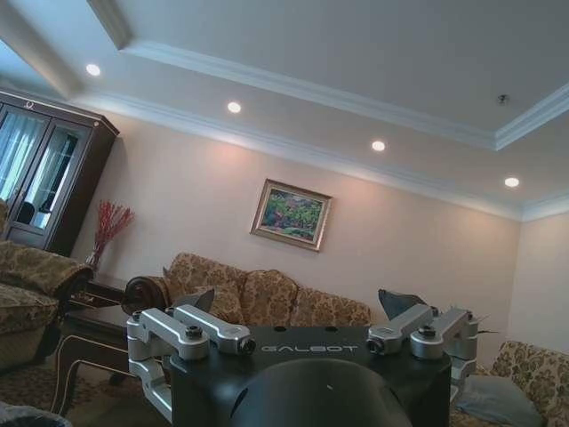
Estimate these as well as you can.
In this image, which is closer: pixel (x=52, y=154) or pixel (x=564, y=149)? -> Pixel (x=564, y=149)
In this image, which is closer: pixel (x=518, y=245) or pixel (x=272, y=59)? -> Pixel (x=272, y=59)
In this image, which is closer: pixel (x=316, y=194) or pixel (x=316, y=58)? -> Pixel (x=316, y=58)
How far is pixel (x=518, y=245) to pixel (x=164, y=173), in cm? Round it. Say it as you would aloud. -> Three hundred ninety-eight centimetres
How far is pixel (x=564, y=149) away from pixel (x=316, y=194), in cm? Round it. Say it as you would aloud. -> Two hundred sixteen centimetres
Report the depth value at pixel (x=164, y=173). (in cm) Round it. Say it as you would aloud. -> Three hundred eighty-one centimetres
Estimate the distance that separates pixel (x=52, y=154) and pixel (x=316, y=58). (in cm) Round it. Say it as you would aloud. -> Two hundred seventy-three centimetres
